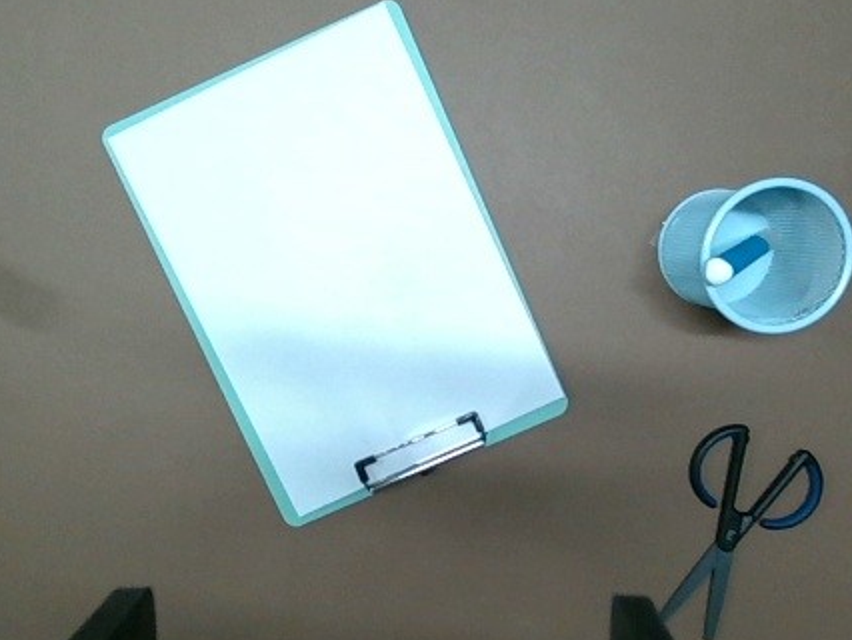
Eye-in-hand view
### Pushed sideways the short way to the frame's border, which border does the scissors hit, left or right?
Right

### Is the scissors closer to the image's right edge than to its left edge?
Yes

